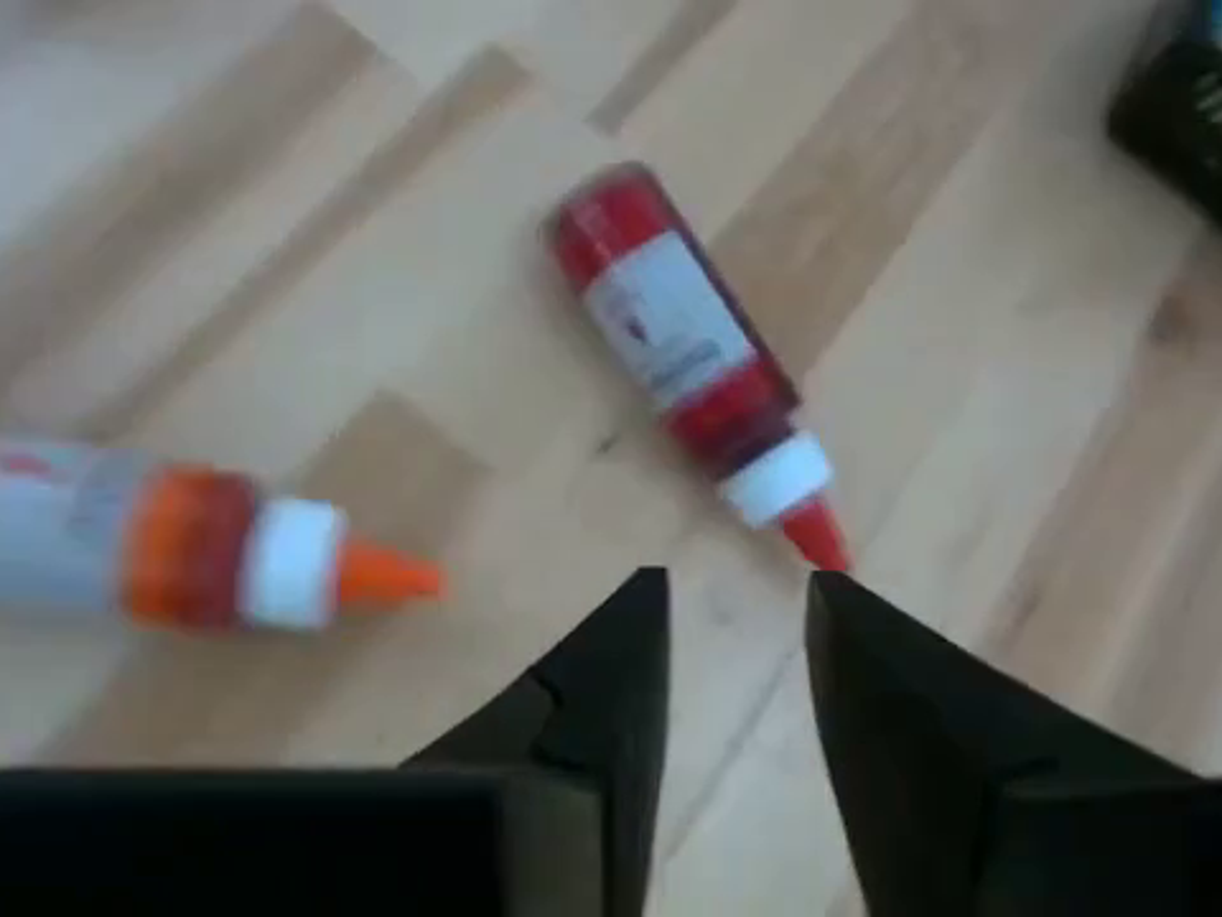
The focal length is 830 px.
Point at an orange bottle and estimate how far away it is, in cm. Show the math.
Location: (80, 520)
Opposite edges: (127, 612), (152, 458)
Span in pixels = √((152 - 127)² + (612 - 458)²) = 156 px
Physical span ≈ 3.2 cm
Depth = focal length × physical span / span in pixels = 830 × 3.2 / 156 = 17.0 cm
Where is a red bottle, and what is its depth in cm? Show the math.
Location: (675, 317)
Opposite edges: (661, 411), (763, 344)
Span in pixels = √((763 - 661)² + (411 - 344)²) = 122 px
Physical span ≈ 3.1 cm
Depth = focal length × physical span / span in pixels = 830 × 3.1 / 122 = 21.1 cm
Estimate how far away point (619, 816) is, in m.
0.067
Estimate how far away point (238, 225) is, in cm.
21.6
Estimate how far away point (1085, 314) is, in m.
0.285
